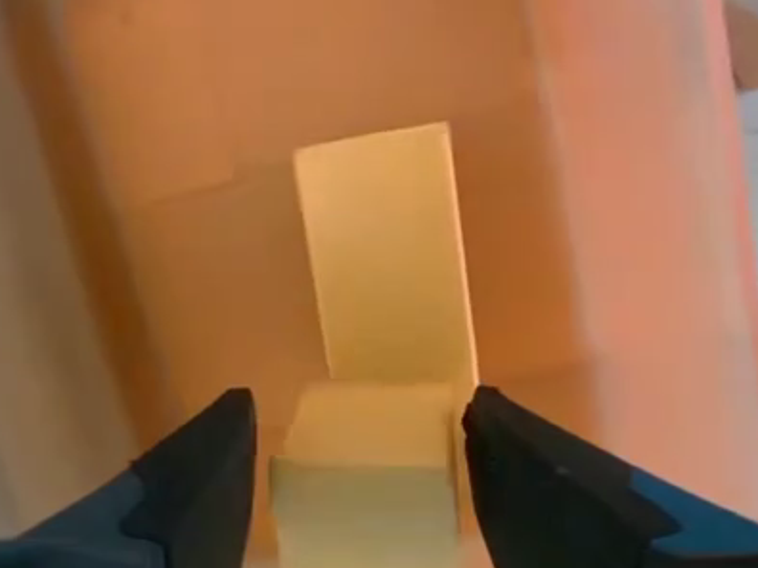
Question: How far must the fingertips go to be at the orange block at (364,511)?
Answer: 15 mm

